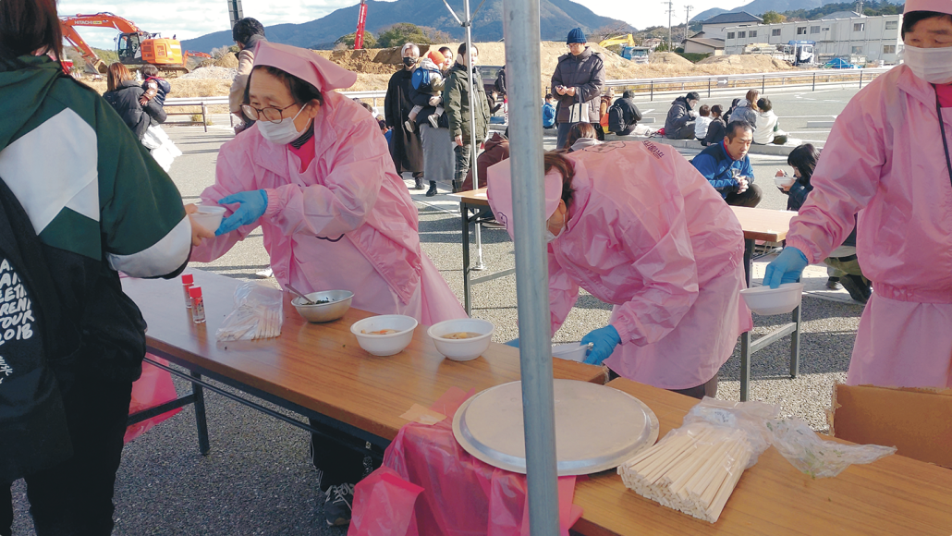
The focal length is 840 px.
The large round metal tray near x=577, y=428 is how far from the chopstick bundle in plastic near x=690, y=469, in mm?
271 millimetres.
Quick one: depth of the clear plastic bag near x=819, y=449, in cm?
157.8 centimetres.
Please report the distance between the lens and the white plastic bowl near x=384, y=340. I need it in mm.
2224 millimetres.
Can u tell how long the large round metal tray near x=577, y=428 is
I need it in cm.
41.4 centimetres.
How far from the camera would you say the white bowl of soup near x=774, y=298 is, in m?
1.947 metres.
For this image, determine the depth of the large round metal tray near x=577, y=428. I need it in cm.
170.7 centimetres.
